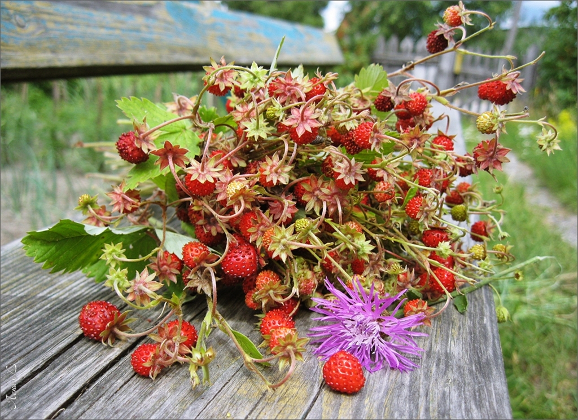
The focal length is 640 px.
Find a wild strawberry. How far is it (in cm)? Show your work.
Location: (344, 372)
Opposite edges: (331, 356), (358, 390)
Apparent size = √((358 - 331)² + (390 - 356)²) = 43 px
True size ≈ 1.4 cm
Distance = focal length · true size / apparent size = 640 · 1.4 / 43 = 20.8 cm
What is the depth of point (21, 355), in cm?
22.4
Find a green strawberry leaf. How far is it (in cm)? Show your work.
Location: (86, 247)
Opposite edges: (24, 248), (154, 246)
Apparent size = √((154 - 24)² + (248 - 246)²) = 130 px
True size ≈ 5.1 cm
Distance = focal length · true size / apparent size = 640 · 5.1 / 130 = 25.1 cm
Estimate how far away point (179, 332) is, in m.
0.212
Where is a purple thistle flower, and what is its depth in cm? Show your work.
Location: (365, 328)
Opposite edges: (311, 308), (422, 349)
Apparent size = √((422 - 311)² + (349 - 308)²) = 118 px
True size ≈ 4.1 cm
Distance = focal length · true size / apparent size = 640 · 4.1 / 118 = 22.2 cm
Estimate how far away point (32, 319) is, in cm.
24.7
